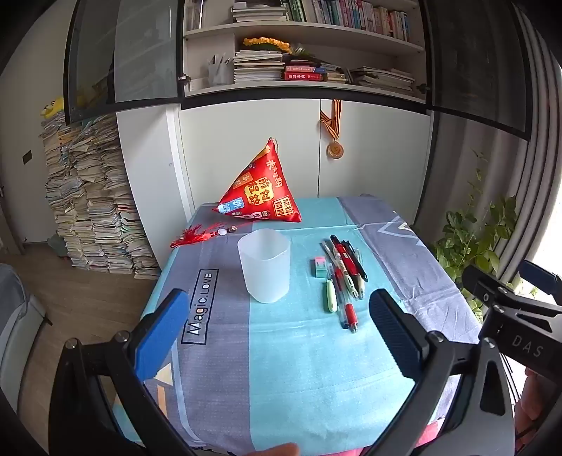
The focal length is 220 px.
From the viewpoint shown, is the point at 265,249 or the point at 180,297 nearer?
the point at 180,297

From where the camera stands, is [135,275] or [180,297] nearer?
[180,297]

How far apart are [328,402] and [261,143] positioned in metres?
0.764

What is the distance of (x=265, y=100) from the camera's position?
25.79 inches

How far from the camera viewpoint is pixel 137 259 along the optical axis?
0.991m

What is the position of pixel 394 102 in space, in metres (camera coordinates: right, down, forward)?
(0.458, -0.514, 0.680)

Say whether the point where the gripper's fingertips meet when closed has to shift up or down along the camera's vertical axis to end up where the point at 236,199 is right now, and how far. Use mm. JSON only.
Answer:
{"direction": "up", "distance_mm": 100}

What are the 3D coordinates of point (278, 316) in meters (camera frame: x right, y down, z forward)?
(-0.006, 0.131, 0.305)

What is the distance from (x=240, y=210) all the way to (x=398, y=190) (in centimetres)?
75.3

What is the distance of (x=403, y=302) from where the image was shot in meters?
0.306

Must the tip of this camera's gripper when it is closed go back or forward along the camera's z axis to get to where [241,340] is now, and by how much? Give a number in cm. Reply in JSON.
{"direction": "forward", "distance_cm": 13.7}

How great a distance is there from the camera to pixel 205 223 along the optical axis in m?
0.535

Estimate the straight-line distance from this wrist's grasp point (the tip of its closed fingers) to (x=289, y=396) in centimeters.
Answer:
17.8

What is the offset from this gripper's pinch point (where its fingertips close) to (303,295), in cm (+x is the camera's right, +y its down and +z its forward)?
(3.5, 7.4, 20.9)

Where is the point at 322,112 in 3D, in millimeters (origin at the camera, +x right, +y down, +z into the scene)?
(146, -422, 686)

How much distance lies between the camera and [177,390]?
7.52 inches

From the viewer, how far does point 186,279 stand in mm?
365

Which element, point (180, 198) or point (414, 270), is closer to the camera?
point (414, 270)

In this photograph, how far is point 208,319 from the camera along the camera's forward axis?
0.969 feet

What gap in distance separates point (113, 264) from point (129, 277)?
15.1cm

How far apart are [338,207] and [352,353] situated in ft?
1.375

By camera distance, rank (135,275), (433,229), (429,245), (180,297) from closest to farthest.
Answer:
(180,297) < (429,245) < (433,229) < (135,275)

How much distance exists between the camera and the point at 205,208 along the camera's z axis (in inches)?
23.95

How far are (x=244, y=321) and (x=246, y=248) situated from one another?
11.1 centimetres

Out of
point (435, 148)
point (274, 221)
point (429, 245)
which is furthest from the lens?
point (435, 148)

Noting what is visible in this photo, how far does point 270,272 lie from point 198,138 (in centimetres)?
64.1

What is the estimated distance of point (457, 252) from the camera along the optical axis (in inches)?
20.75
